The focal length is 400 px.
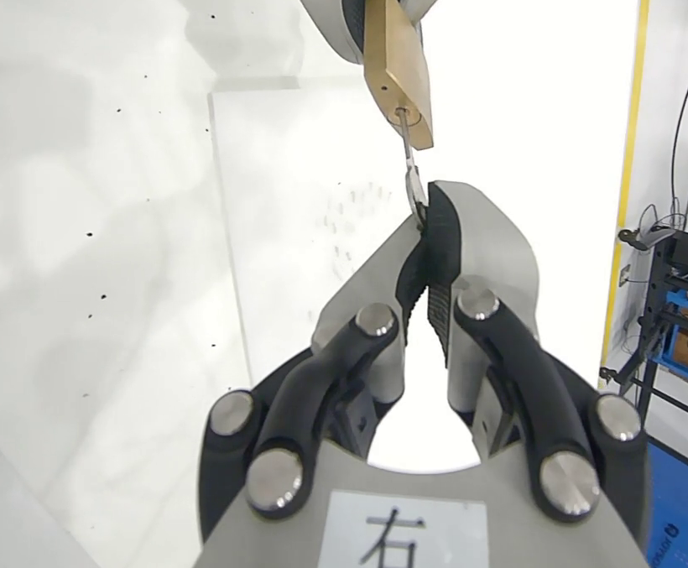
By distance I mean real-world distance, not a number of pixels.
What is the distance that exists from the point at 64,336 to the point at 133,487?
4.63 inches

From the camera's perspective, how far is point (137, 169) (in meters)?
0.212

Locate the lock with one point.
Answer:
[395,52]

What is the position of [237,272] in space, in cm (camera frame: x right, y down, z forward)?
(-6.2, -0.8, 25.6)

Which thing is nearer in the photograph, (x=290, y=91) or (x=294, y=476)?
(x=294, y=476)

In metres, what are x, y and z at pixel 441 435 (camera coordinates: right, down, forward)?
(0.105, 0.156, 0.435)

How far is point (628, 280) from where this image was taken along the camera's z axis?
232.3 cm

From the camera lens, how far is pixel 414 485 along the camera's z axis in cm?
7.0

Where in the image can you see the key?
(409, 155)

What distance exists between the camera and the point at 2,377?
0.229m

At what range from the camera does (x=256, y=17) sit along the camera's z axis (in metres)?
0.199

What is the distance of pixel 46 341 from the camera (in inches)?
9.09

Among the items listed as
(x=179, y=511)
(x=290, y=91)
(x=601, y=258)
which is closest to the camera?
(x=290, y=91)

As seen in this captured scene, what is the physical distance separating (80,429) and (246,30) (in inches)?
9.54

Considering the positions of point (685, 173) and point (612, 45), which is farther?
point (685, 173)

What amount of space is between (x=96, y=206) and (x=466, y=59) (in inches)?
10.01

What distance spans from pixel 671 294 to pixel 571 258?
2.772 meters

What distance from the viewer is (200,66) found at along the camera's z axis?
0.200m

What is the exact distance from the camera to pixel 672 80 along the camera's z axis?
184.8cm
